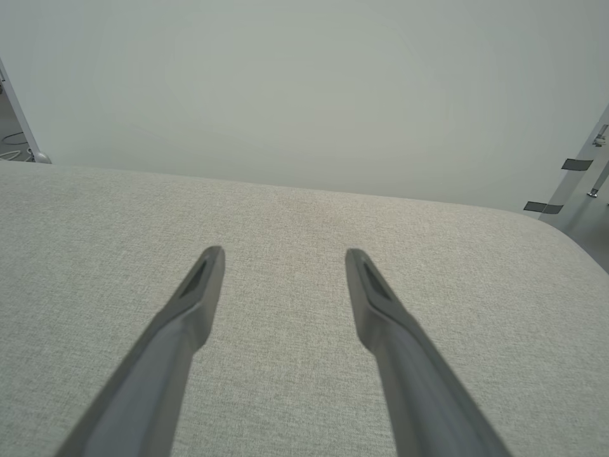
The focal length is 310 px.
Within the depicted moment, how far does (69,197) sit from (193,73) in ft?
1.12

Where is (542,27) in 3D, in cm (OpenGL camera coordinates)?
(35.0, 29.6, -47.2)

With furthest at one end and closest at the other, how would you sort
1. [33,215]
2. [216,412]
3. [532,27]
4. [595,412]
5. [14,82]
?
1. [14,82]
2. [532,27]
3. [33,215]
4. [595,412]
5. [216,412]

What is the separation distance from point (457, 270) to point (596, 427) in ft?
0.52

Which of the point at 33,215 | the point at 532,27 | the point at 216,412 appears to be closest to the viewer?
the point at 216,412

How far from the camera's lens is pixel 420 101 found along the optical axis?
0.56m

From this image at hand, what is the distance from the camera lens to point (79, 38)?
0.56m

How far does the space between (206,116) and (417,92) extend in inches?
15.76

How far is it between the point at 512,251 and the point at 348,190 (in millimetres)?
346

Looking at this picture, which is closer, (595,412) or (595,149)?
(595,412)

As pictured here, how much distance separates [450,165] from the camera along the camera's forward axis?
2.032ft

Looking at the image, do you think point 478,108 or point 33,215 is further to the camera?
point 478,108

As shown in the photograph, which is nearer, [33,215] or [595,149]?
[33,215]

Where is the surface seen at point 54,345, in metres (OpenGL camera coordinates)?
(-0.191, -0.090, -0.216)

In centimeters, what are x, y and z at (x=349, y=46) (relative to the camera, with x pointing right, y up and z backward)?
(7.4, 30.1, -51.7)

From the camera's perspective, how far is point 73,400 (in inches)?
7.51

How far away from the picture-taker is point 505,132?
1.869ft

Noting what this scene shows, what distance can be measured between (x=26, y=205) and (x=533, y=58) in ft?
2.46

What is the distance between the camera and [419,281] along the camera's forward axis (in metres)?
0.32

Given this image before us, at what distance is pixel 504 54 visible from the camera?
1.637ft

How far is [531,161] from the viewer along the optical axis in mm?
595

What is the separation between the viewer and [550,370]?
260mm

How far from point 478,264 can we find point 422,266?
0.07 m
